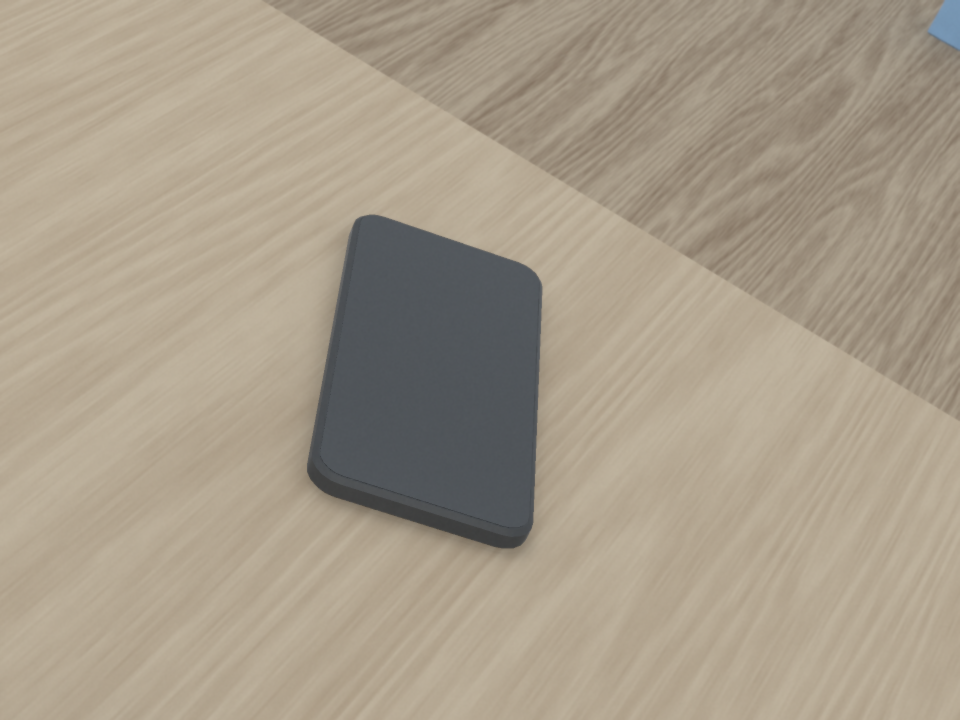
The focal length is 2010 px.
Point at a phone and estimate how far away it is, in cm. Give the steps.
Pixel: (432, 384)
Opposite edges: (326, 361), (537, 399)
Size in pixels = √((537 - 326)² + (399 - 361)²) = 214 px
Actual size ≈ 7.0 cm
Distance from the camera = focal length · actual size / size in pixels = 2010 · 7.0 / 214 = 65.7 cm
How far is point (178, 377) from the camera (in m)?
0.597
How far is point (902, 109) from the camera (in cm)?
308.7
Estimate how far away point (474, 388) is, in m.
0.632
